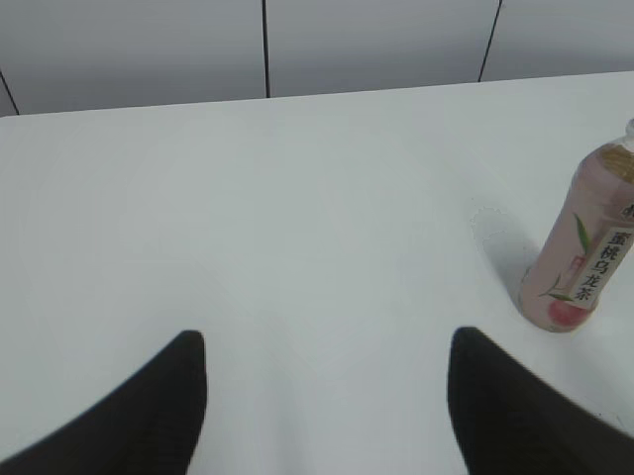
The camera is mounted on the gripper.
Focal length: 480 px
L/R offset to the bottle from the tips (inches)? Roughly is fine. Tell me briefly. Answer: 7 inches right or so.
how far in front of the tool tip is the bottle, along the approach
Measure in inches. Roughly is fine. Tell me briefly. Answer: 8 inches or so.
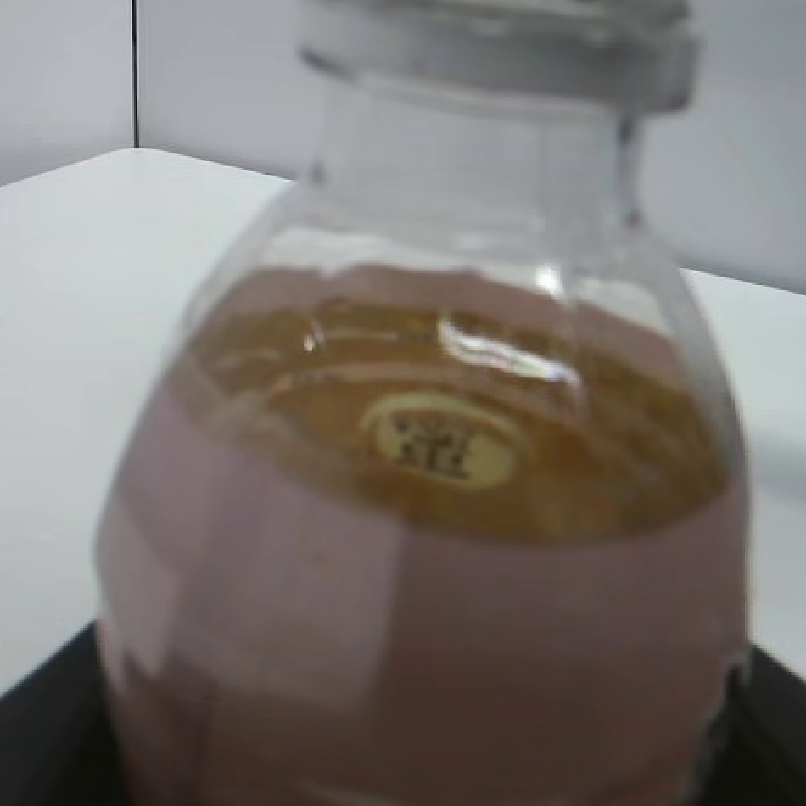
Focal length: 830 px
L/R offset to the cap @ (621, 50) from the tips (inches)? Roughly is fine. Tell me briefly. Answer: 5 inches right or so.
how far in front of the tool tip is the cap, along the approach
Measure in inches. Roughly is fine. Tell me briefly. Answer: 17 inches or so.
